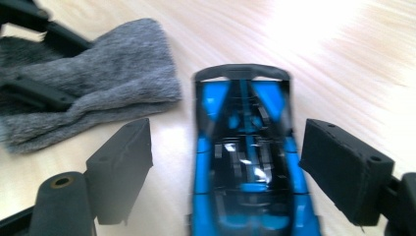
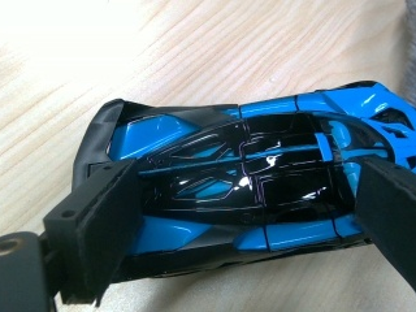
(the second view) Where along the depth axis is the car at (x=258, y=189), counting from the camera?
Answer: Roughly 0.089 metres.
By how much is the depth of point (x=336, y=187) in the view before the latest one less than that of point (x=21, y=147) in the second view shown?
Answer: 0.080 metres.
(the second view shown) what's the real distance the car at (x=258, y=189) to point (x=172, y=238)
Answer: Roughly 0.031 metres.
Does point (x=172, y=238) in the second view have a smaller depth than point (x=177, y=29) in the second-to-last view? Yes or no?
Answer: Yes.
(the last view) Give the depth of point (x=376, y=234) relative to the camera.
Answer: Roughly 0.078 metres.
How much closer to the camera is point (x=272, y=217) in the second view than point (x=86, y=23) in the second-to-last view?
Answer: 0.163 metres.
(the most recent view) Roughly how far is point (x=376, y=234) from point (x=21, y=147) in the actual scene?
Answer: Roughly 0.162 metres.
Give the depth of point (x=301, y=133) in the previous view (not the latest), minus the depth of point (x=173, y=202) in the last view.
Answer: 0.068 metres.
